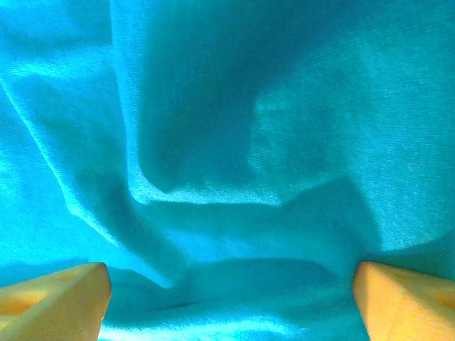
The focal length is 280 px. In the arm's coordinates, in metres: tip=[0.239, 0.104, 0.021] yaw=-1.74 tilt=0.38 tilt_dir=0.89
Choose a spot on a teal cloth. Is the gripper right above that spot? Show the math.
Teal cloth: pixel (231, 152)
Where the gripper would land: (241, 260)
Gap right in the picture ≈ -0.001 m
Gap up in the picture ≈ 0.041 m
Picture right, in the arm's axes = (cos(yaw), sin(yaw)) = (cos(-1.74), sin(-1.74)) = (-0.168, -0.986)
Picture up, in the arm's axes = (-sin(yaw), cos(yaw)) = (0.986, -0.168)
Move = gap right × picture right + gap up × picture up = -0.001 × (-0.168, -0.986) + 0.041 × (0.986, -0.168) = (0.041, -0.006) m
Goal = tip + move = (0.239, 0.104) + (0.041, -0.006) = (0.280, 0.098) m
Length of the move = √(0.041² + (-0.006)²) = 0.041 m
Lined up (within 0.02 m)? 0.041 ≥ 0.02, so no
